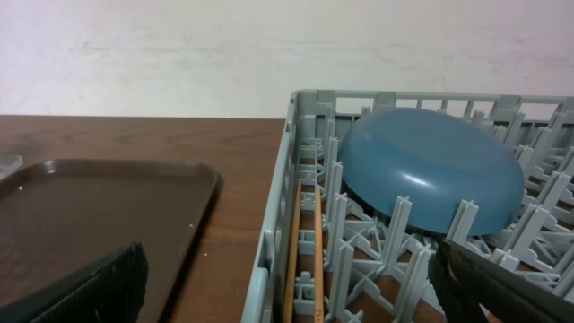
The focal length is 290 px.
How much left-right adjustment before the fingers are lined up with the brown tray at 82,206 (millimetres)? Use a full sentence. In the left-right direction, the brown tray at 82,206 is displaced from the claw by 260 millimetres left.
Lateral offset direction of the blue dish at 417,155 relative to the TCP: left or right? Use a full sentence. Horizontally, the blue dish at 417,155 is offset from the gripper to the right.
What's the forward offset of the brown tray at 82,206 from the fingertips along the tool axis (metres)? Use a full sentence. Looking down the gripper's axis, the fingertips are behind the brown tray at 82,206 by 0.238 metres.
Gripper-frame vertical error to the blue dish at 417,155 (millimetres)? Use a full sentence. The TCP, moving up or down in the end effector's frame to center on the blue dish at 417,155, needs to go 41 millimetres down.
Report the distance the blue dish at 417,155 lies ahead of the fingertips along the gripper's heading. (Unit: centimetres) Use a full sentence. Ignoring sideways offset, the blue dish at 417,155 is ahead of the fingertips along the tool axis by 18.6 centimetres.
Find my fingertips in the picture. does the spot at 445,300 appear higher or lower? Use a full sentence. In the picture, the spot at 445,300 appears lower than the fingertips.
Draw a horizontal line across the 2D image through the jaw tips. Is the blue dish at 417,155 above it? Yes.
